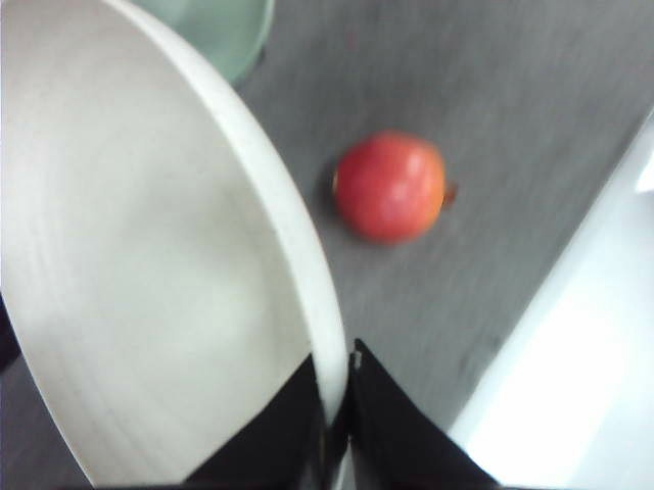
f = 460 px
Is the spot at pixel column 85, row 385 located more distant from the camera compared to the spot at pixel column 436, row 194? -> no
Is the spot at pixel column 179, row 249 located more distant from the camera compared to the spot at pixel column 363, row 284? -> no
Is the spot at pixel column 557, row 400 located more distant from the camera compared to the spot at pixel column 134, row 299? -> yes
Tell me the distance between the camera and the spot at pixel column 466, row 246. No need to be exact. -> Looks like 38 centimeters.
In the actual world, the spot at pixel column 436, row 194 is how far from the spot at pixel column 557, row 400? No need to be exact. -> Around 18 centimeters.
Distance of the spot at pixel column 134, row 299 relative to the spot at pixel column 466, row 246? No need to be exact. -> 27 centimeters
